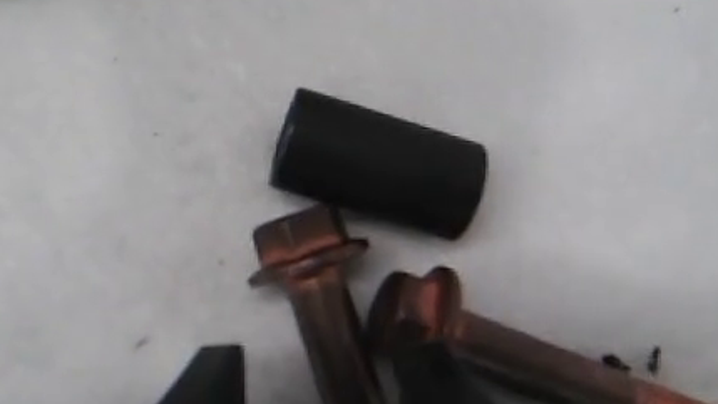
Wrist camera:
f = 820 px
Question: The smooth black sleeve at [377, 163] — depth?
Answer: 13.8cm.

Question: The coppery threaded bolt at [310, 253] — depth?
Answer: 13.5cm.

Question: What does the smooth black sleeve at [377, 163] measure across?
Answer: 1.8cm.

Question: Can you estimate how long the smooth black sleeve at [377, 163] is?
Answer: 3.6cm.

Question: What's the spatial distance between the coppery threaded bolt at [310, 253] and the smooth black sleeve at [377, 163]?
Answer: 1.9cm.

